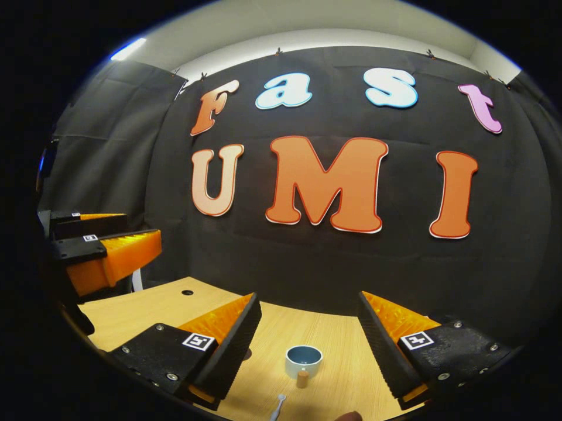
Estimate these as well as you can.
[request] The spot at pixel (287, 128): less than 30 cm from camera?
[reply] no
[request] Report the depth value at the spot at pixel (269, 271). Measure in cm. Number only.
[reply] 62
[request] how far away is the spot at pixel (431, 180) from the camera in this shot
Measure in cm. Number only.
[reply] 40
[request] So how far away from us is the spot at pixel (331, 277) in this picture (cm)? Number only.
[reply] 54
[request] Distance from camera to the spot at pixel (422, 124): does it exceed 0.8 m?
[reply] no
